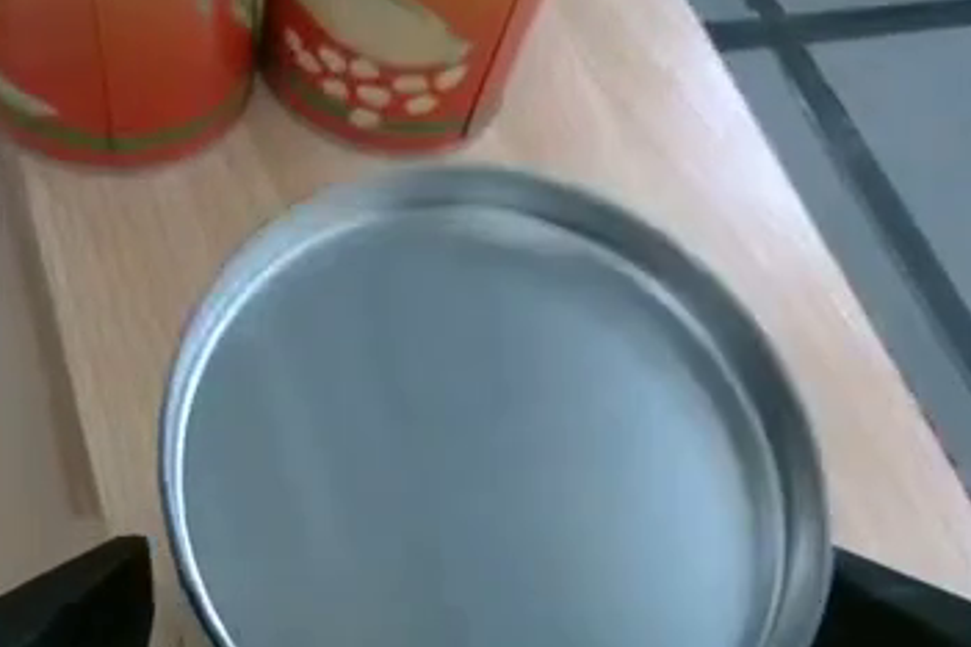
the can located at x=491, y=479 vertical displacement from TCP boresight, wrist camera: 1.6 cm up
